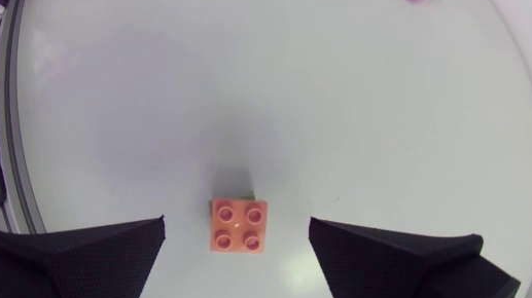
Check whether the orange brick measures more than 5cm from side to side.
Nope
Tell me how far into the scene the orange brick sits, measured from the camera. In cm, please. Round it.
Around 13cm
